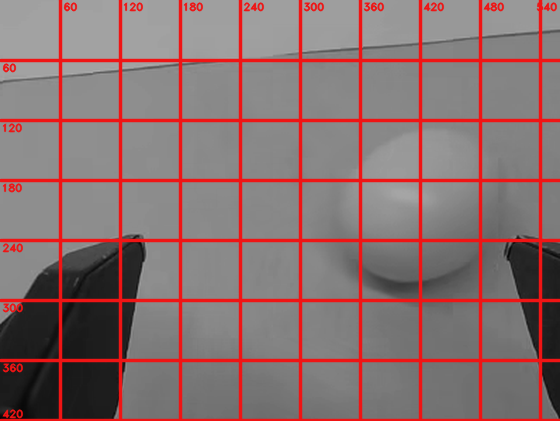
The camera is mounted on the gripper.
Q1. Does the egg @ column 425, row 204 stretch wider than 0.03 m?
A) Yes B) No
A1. A)

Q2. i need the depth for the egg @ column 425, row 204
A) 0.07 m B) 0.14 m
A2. B)

